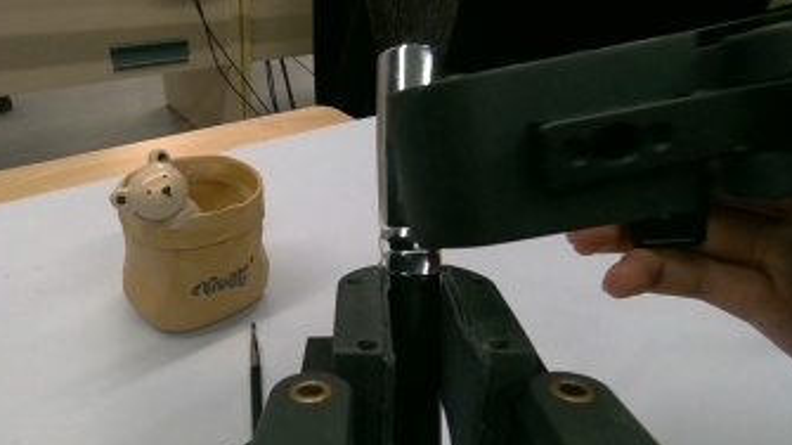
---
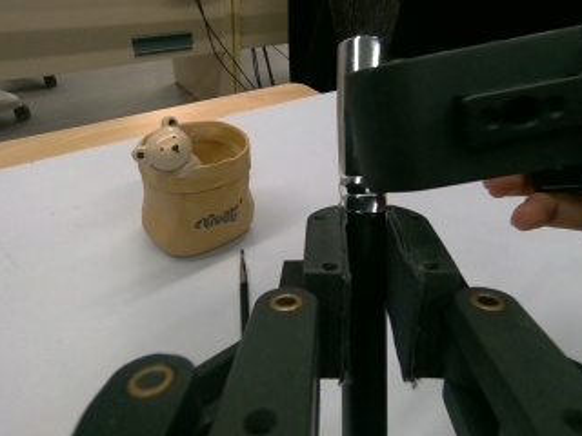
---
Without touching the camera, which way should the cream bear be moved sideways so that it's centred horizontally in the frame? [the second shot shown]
right

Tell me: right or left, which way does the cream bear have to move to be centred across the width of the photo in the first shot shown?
right

